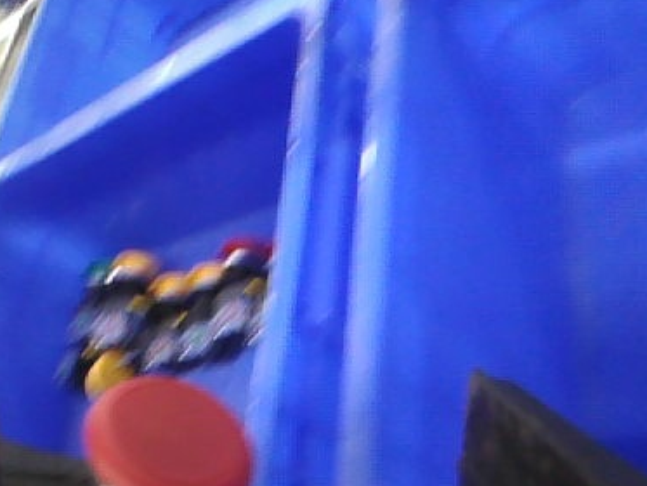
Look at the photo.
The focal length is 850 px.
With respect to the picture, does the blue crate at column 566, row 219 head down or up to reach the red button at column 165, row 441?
down

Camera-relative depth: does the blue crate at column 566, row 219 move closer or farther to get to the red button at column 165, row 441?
closer

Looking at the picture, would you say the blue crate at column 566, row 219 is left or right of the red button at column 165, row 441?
right

